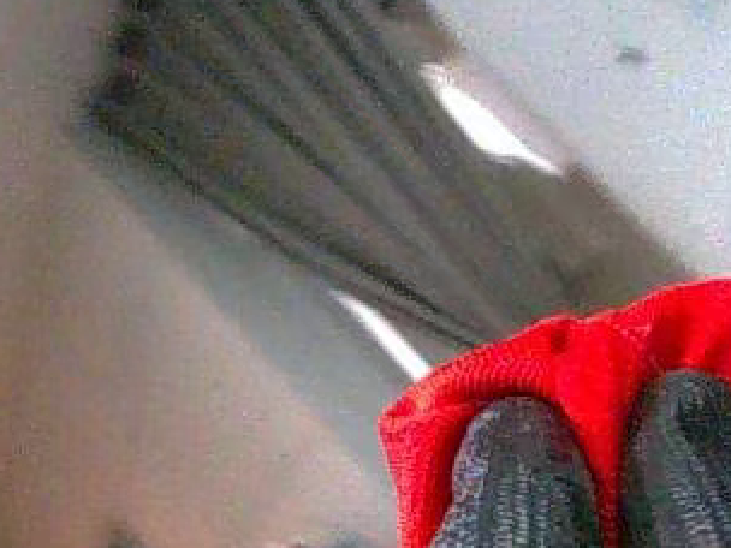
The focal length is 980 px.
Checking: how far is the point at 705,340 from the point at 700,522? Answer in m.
Straight line: 0.044 m.
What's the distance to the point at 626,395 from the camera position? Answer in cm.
8.9 cm from the camera.
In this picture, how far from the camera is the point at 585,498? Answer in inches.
2.8 in from the camera.
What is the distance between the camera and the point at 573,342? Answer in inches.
3.7 in or so.
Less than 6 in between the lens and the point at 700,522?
Yes.
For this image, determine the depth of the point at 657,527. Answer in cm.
Approximately 6.8 cm.
